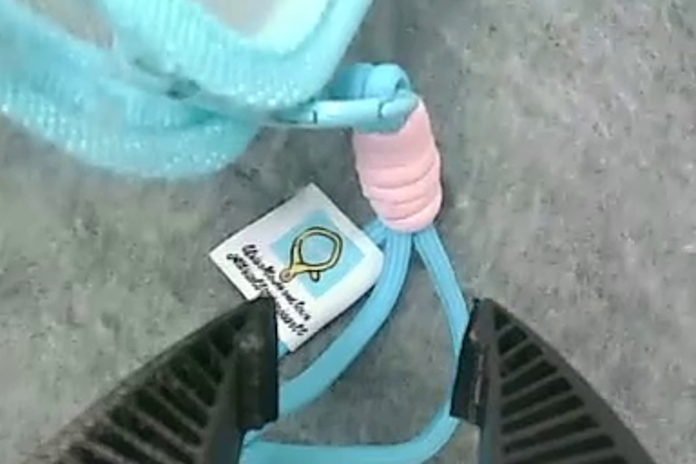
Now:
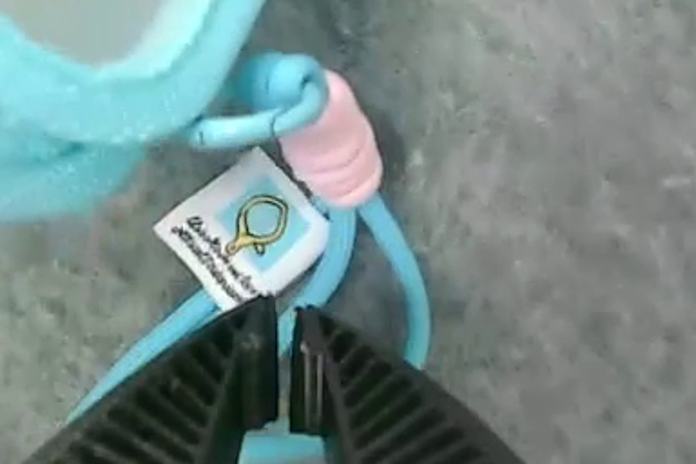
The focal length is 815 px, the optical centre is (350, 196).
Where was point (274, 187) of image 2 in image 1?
[329, 221]
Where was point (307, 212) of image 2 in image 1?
[361, 243]
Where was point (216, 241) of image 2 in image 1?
[270, 269]
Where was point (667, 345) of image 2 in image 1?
[695, 403]
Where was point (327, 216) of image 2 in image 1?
[381, 247]
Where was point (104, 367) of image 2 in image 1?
hidden
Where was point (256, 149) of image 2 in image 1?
[310, 186]
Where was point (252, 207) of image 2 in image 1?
[307, 238]
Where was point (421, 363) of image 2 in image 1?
hidden
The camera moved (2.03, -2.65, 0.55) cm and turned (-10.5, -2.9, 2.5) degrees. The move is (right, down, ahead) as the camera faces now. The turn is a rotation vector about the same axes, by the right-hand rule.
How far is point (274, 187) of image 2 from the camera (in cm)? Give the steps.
Same point in image 1: (329, 221)
Lens distortion: small
Without the rotation = (329, 221) rotated by (10.5, 2.9, -2.5) degrees = (368, 71)
Parallax in y = 71 − 187 = -116 px
Pixels from centre = 71 − 196 = -125 px
Depth = (focal length × move down − pixels from centre × move ahead) / parallax = (815 × (-2.65) − (-125) × 0.55) / (-116) = (-2159.75 − (-68.75)) / (-116) = -2091 / (-116) = 18.0 cm
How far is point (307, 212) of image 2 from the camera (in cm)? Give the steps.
Same point in image 1: (361, 243)
Lens distortion: small
Without the rotation = (361, 243) rotated by (10.5, 2.9, -2.5) degrees = (401, 92)
Parallax in y = 92 − 212 = -120 px
Pixels from centre = 92 − 196 = -104 px
Depth = (focal length × move down − pixels from centre × move ahead) / parallax = (815 × (-2.65) − (-104) × 0.55) / (-120) = (-2159.75 − (-57.2)) / (-120) = -2102.55 / (-120) = 17.5 cm
